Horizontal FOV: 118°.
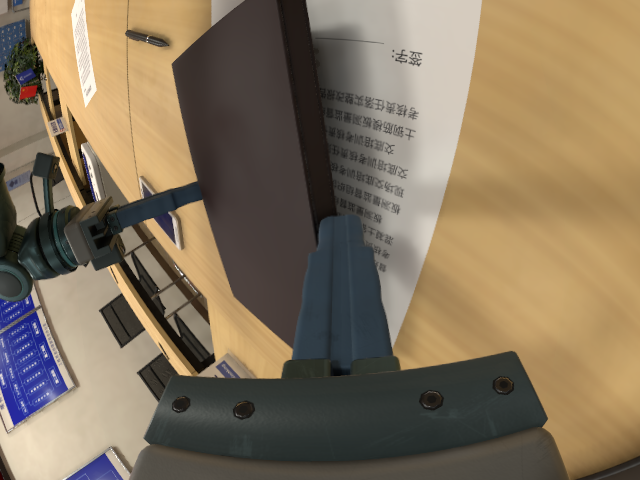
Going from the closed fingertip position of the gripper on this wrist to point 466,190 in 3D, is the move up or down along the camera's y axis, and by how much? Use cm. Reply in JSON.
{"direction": "up", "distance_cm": 2.0}

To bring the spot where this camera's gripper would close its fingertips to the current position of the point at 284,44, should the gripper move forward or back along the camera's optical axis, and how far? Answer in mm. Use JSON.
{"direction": "back", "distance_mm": 47}

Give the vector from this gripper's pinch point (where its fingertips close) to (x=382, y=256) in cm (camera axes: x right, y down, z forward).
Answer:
(3.0, 1.7, 3.6)

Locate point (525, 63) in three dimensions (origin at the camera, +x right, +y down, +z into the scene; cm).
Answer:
(8.9, -7.7, 9.9)

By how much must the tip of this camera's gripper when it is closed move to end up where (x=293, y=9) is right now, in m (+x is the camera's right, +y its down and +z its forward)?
(-0.024, -0.102, -0.051)

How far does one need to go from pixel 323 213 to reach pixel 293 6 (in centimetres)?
10.7

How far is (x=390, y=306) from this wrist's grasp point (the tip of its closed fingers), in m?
0.08

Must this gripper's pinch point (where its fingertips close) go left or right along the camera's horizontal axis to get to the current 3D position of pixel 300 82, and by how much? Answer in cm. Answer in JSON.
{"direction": "left", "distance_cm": 2.1}

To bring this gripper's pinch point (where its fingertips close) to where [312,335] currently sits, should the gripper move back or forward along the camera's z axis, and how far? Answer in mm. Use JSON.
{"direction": "back", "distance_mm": 81}

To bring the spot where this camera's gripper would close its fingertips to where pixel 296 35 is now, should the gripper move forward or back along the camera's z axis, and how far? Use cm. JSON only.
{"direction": "back", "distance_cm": 4.5}

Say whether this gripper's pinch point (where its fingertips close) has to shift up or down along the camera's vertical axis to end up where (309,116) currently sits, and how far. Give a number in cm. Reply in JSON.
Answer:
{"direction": "up", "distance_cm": 5.3}

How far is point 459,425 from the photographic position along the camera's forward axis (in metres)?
0.04

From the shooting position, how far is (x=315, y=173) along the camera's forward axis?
15.3cm

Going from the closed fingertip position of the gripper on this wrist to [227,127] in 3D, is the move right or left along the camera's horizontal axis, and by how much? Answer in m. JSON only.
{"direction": "left", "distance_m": 0.074}

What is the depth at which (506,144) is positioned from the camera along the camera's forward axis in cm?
12.3

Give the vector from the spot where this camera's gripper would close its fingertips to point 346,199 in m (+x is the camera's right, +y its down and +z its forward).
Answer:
(0.006, -0.021, 0.035)

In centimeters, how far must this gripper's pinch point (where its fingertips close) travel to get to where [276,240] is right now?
5.3

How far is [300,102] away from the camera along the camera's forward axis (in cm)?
13.5
